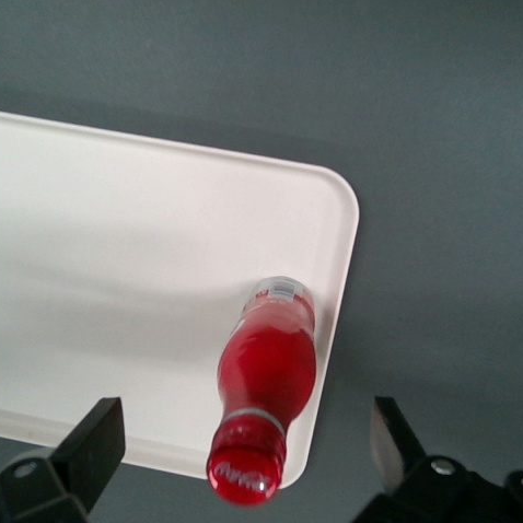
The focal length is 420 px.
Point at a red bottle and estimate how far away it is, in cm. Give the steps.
Position in the image: (268, 359)
Opposite edges: (218, 376), (304, 404)
Apparent size = √((304 - 218)² + (404 - 376)²) = 90 px
True size ≈ 4.6 cm
Depth = focal length × true size / apparent size = 420 × 4.6 / 90 = 21.5 cm
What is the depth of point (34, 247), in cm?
34.0
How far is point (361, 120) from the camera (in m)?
0.311
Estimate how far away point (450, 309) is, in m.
0.333
